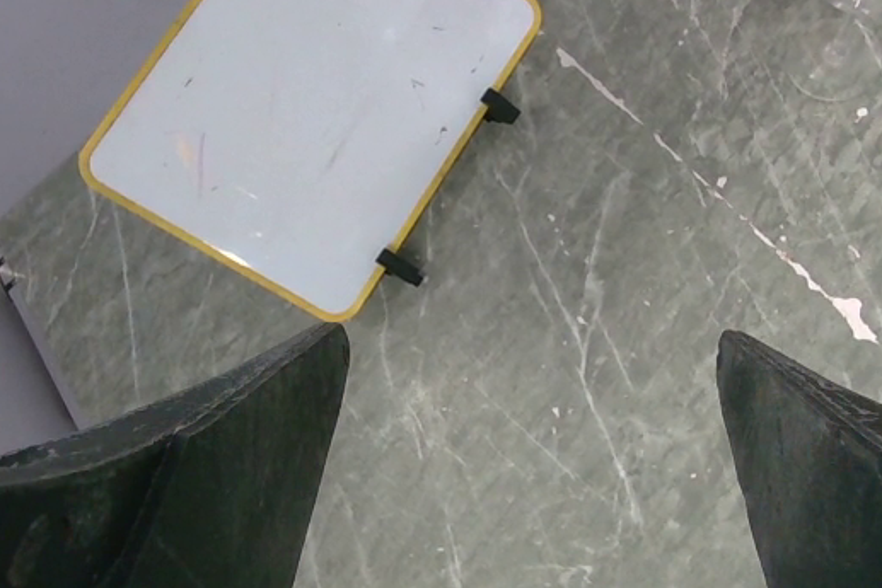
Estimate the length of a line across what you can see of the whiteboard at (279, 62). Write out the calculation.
True size: about 20.8 cm
Edges: (193, 1), (440, 177)
Size in the image = sqrt((440 - 193)^2 + (177 - 1)^2) = 303 px
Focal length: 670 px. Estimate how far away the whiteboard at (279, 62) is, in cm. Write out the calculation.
Distance = focal length * true size / size in the image = 670 * 20.8 / 303 = 46.0 cm
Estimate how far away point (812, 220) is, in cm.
46.8
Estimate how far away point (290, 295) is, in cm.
48.4
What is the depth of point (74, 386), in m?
0.568
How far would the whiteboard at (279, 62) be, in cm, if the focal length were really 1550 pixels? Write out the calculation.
Distance = focal length * true size / size in the image = 1550 * 20.8 / 303 = 106.4 cm
